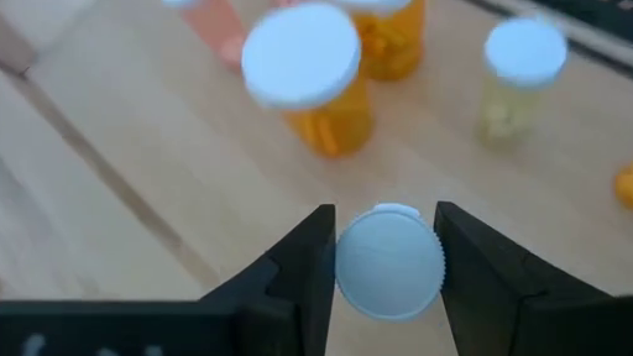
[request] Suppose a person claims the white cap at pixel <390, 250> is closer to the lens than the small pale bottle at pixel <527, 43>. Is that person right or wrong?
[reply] right
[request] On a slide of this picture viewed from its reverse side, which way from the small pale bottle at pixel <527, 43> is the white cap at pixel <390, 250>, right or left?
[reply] right
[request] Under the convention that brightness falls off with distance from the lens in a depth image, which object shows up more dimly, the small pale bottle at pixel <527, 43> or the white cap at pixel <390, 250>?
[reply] the small pale bottle
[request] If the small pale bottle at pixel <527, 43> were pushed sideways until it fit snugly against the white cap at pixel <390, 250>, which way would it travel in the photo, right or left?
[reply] left
